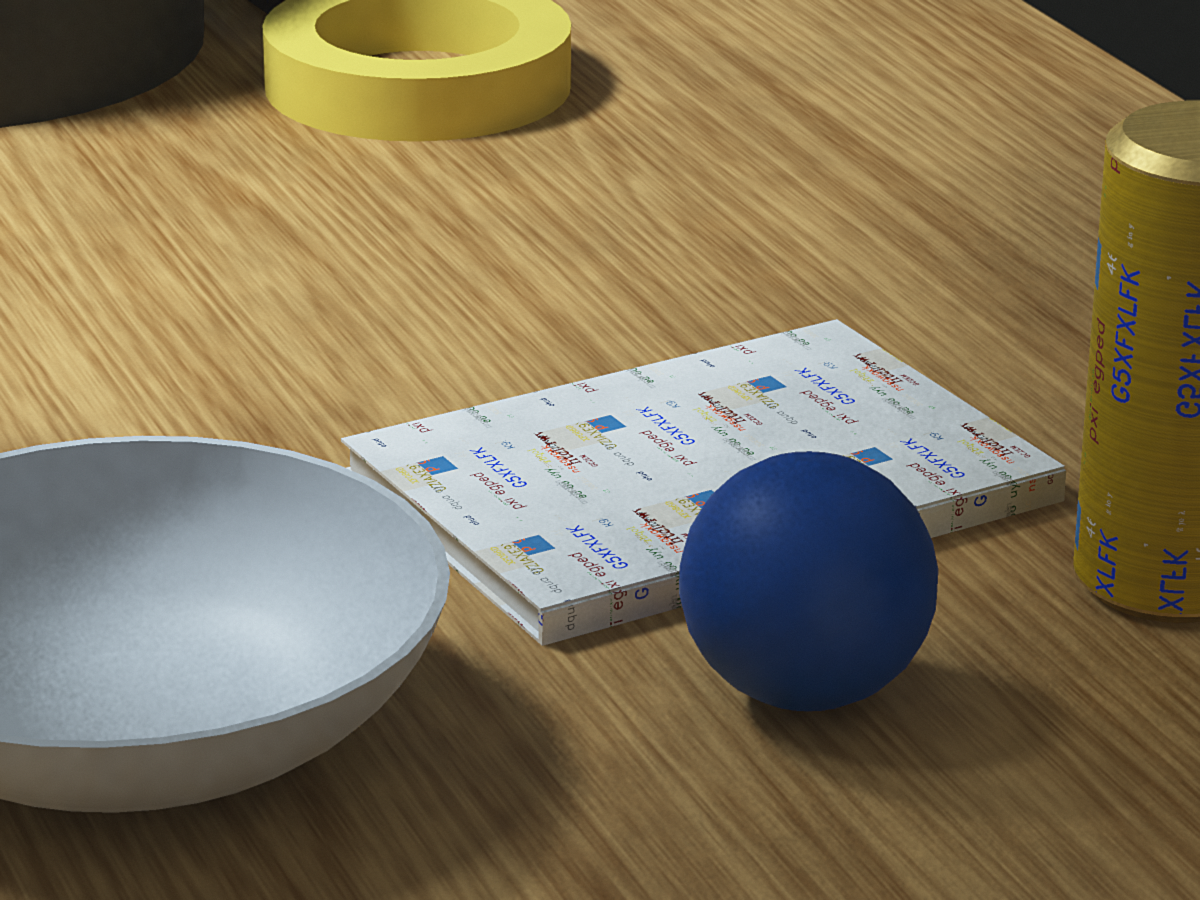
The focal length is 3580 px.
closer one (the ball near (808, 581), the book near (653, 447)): The ball
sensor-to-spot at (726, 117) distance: 131.4 cm
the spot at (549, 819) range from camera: 88.1 cm
